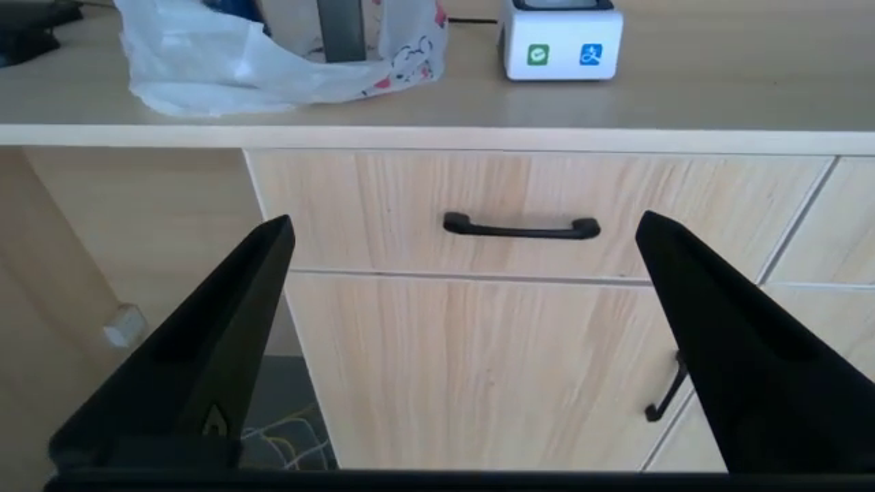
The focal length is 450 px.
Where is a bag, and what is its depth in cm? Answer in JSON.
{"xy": [201, 55], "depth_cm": 26.9}
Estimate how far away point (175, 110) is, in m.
0.35
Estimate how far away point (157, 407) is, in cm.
6.4
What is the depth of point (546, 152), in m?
0.33
